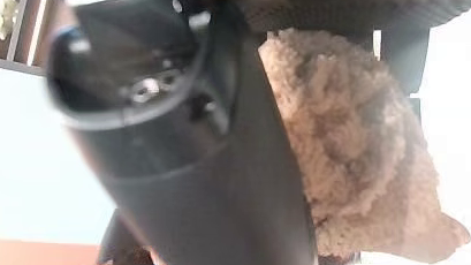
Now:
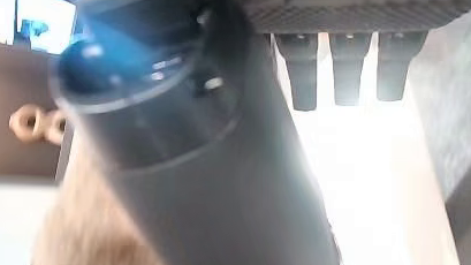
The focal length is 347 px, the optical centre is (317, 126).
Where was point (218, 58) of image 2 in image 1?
on the gripper
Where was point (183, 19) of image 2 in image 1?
on the gripper
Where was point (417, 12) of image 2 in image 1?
on the gripper
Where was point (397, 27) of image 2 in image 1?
on the gripper
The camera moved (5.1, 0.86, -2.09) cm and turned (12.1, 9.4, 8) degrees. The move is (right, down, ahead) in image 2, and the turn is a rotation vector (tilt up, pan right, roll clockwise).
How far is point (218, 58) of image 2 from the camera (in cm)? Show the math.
In image 1: it moves with the camera, so can't triangulate
Depth by eye ≈ 6.2 cm
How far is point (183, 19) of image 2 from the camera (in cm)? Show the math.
In image 1: it moves with the camera, so can't triangulate
Depth by eye ≈ 6.1 cm
